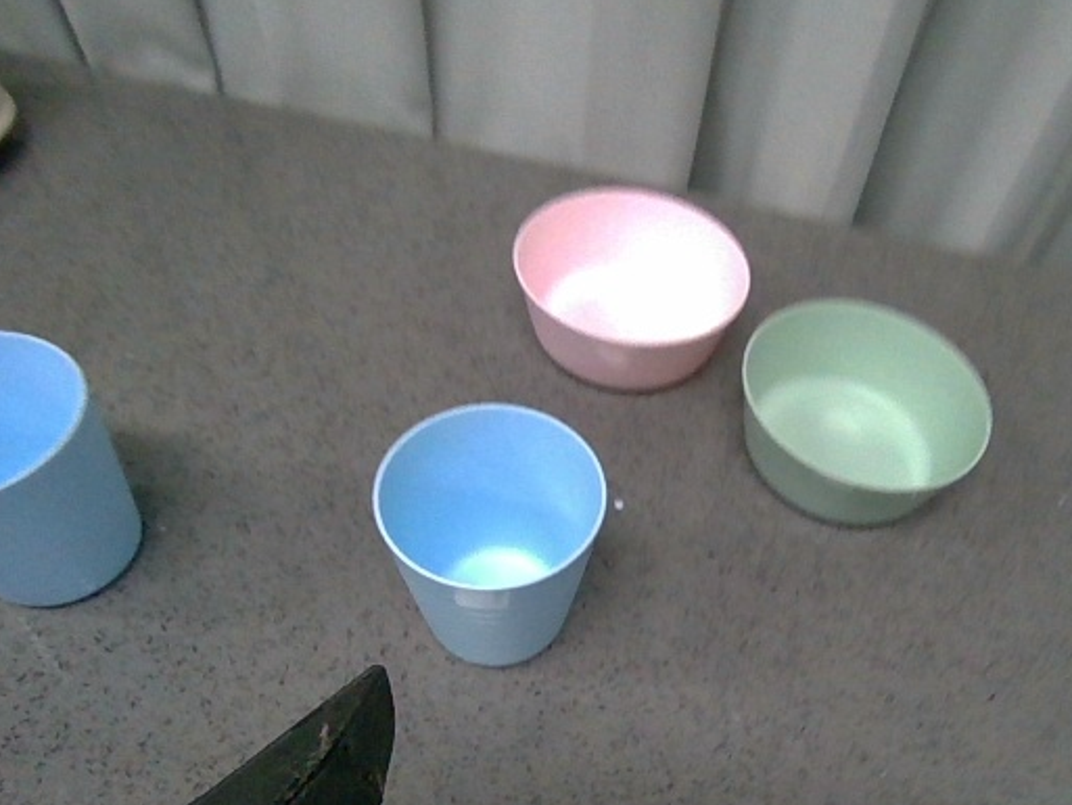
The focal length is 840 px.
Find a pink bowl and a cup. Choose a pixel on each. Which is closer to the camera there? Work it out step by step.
Pink bowl: at (632, 274), depth ~ 47.5 cm
Cup: at (59, 509), depth ~ 27.9 cm
Comparison: 27.9 < 47.5
Answer: cup
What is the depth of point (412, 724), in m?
0.310
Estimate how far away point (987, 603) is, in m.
0.378
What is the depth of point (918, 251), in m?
0.550
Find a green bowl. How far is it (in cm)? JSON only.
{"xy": [868, 410], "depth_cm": 43.7}
